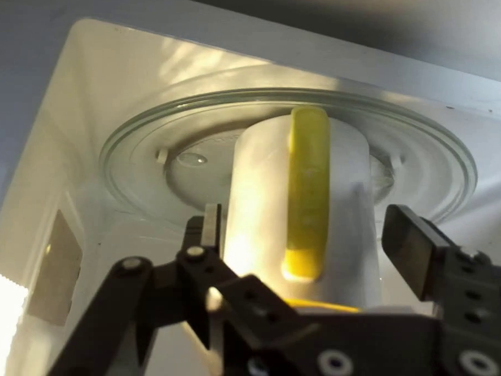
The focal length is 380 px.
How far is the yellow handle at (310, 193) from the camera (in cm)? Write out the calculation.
Actual size ≈ 1.7 cm
Endpoints: (288, 192), (329, 194)
Size in the image = √((329 - 288)² + (194 - 192)²) = 41 px
Distance from the camera = focal length · actual size / size in the image = 380 · 1.7 / 41 = 15.8 cm
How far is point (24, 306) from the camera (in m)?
0.170
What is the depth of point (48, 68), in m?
0.152
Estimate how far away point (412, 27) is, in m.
0.205
